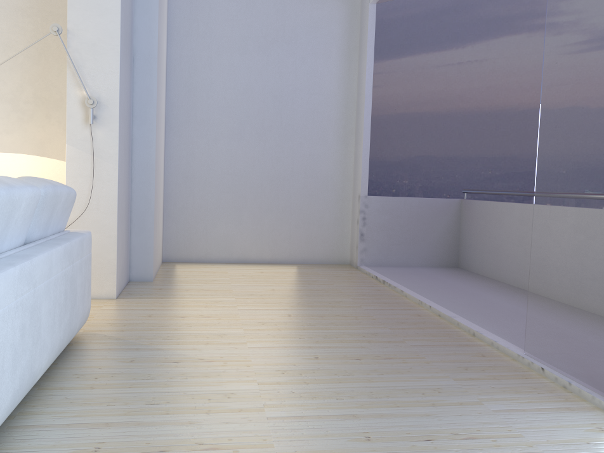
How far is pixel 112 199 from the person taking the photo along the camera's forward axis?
3.97m

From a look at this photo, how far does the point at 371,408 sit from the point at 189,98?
4.40 m

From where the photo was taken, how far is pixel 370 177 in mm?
9822

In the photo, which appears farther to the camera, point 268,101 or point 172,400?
point 268,101

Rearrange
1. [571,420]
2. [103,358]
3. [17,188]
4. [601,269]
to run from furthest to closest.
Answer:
[103,358] → [601,269] → [571,420] → [17,188]

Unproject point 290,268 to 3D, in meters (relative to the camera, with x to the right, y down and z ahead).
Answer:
(-0.11, 0.43, 5.79)

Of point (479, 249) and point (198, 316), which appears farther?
point (479, 249)

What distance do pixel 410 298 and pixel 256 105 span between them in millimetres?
2752

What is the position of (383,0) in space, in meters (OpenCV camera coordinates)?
(1.45, -4.02, 10.02)

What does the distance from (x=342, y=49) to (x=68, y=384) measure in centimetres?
473

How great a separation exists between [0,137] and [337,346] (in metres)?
3.24

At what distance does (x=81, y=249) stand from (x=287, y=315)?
146cm

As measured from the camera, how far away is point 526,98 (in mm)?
8070

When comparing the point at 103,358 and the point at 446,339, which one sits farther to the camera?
the point at 446,339

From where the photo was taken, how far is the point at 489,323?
3.58m

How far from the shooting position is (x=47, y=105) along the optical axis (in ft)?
14.8

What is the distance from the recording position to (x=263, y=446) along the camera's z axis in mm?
1865

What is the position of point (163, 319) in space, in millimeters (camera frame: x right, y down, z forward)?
(-861, 577, 3495)

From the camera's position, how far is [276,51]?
19.5 ft

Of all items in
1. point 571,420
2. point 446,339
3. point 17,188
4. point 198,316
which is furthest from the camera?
point 198,316

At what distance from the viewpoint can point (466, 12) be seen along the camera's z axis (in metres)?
8.60

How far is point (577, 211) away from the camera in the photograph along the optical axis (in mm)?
2534

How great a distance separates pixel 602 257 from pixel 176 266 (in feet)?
13.7
